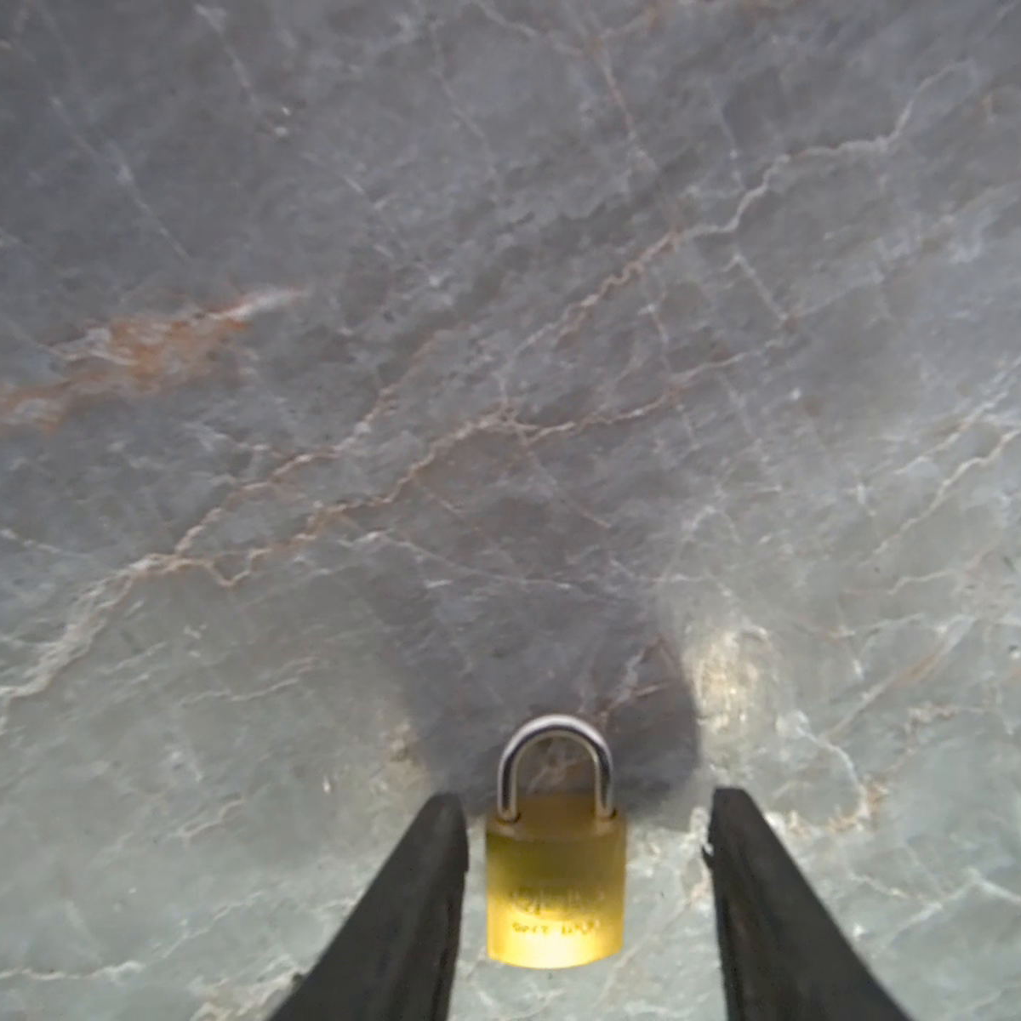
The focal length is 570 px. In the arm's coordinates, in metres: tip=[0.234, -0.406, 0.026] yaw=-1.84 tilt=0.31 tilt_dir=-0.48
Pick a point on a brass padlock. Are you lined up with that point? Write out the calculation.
Brass padlock: at (556, 882)
Spot straight below the gripper: (570, 809)
Offset right in the picture ≈ -0.003 m
Offset up in the picture ≈ -0.010 m
Picture right, in the arm's axes = (cos(yaw), sin(yaw)) = (cos(-1.84), sin(-1.84)) = (-0.266, -0.964)
Picture up, in the arm's axes = (-sin(yaw), cos(yaw)) = (0.964, -0.266)
Move = offset right · picture right + offset up · picture up = -0.003 · (-0.266, -0.964) + (-0.010) · (0.964, -0.266) = (-0.009, 0.006) m
Target = tip + move = (0.234, -0.406) + (-0.009, 0.006) = (0.225, -0.400) m
Length of the move = √((-0.009)² + 0.006²) = 0.011 m
Lined up (within 0.02 m)? 0.011 < 0.02, so yes
